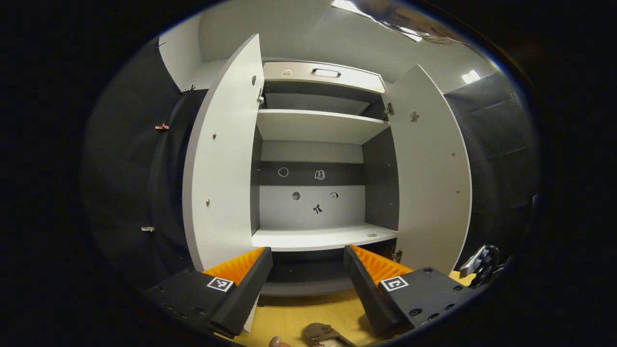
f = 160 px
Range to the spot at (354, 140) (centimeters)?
About 69.2 cm
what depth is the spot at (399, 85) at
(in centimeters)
About 38.6 cm
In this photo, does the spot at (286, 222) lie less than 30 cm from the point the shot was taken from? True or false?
False
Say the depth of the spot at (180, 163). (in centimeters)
About 71.2 cm
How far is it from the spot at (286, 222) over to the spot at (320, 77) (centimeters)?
About 71.6 cm
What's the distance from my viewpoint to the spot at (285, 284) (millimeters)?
About 395 mm
